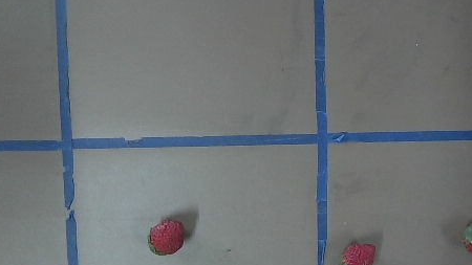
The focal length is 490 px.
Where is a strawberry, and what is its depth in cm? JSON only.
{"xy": [167, 235], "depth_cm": 44.7}
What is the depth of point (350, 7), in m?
0.464
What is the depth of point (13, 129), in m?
0.459
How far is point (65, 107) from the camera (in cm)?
46.0
